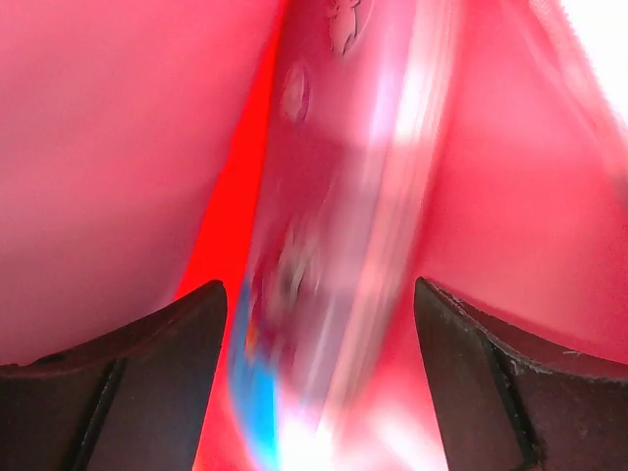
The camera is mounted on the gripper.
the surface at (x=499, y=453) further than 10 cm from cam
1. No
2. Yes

1

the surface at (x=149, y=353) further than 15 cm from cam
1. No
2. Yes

1

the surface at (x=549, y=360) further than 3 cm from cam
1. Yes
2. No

1

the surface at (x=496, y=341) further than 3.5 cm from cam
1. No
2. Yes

2

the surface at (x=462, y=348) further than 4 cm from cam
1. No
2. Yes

2

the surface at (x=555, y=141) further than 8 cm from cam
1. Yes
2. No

1

